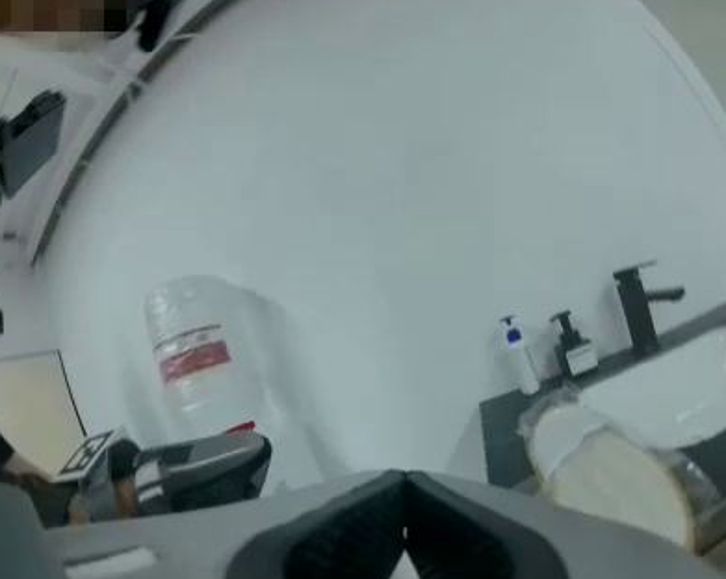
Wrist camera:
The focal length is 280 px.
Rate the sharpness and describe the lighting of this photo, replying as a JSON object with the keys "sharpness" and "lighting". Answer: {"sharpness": "slightly soft", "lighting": "dim and even, with a cool tint"}
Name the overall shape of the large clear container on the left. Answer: Roughly cylindrical
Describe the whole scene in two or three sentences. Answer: A wide-angle view shows a large pale wall, with a washbasin, a black faucet and two pump bottles at the lower right. A large clear water jug with a red and white label is at the left, and an item in clear plastic wrapping sits in front of the basin. Dark gripper fingers show at the bottom edge.
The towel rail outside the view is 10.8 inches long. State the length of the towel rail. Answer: 10.8 inches
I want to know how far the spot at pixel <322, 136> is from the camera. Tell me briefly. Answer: About 778 mm from the camera.
